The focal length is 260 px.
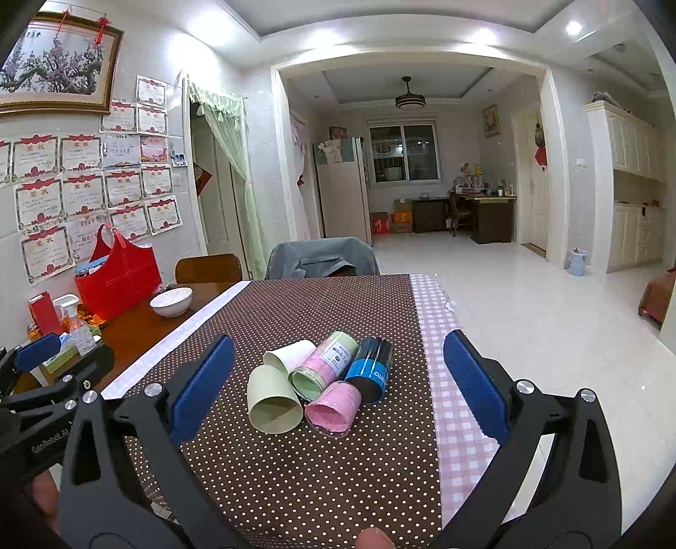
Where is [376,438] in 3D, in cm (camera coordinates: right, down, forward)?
(5.1, 24.9, 30.1)

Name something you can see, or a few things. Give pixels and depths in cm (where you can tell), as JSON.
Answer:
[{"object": "pink cup", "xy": [334, 408], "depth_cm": 29.9}, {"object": "pale green cup", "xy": [273, 401]}, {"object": "brown dotted tablecloth", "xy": [321, 473], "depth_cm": 25.0}, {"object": "white cup", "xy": [290, 357], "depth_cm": 42.4}, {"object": "pink checked strip", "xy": [448, 380]}]

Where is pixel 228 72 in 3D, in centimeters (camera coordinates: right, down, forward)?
(-110.3, -187.0, 192.4)

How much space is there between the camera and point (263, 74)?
218.0 cm

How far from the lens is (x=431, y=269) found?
291.6cm

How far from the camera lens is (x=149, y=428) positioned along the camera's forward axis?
4.7cm

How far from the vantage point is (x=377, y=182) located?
5.051 meters

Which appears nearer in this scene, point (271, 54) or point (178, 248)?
point (178, 248)

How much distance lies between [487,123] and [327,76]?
3005 millimetres

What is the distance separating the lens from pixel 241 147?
2.254 m

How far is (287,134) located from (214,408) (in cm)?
268.3

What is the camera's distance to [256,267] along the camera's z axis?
8.794 ft

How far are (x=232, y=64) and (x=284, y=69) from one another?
56.9 cm

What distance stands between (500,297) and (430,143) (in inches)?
148.67

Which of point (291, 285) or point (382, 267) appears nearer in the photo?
point (291, 285)

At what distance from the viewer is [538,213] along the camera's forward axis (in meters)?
3.045

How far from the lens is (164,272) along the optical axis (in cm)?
132.4
